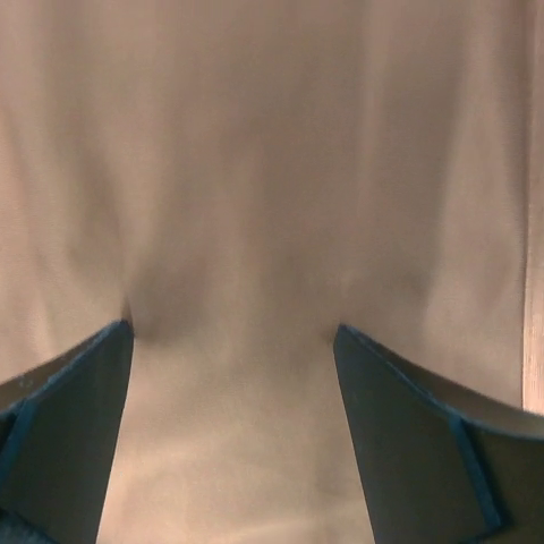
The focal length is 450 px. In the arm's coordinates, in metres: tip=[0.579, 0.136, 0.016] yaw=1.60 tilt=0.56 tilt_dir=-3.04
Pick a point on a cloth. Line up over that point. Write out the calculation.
Cloth: pixel (240, 176)
Where the gripper would land: (229, 327)
Gap right in the picture: about 0.004 m
Gap up in the picture: about 0.051 m
Picture right, in the arm's axes = (cos(yaw), sin(yaw)) = (cos(1.60), sin(1.60)) = (-0.029, 1.000)
Picture up, in the arm's axes = (-sin(yaw), cos(yaw)) = (-1.000, -0.029)
Move = gap right * picture right + gap up * picture up = 0.004 * (-0.029, 1.000) + 0.051 * (-1.000, -0.029) = (-0.051, 0.003) m
New position = tip + move = (0.579, 0.136) + (-0.051, 0.003) = (0.528, 0.139) m
Length of the move = sqrt((-0.051)^2 + 0.003^2) = 0.051 m
Lined up already (within 0.02 m)? 0.051 >= 0.02, so no
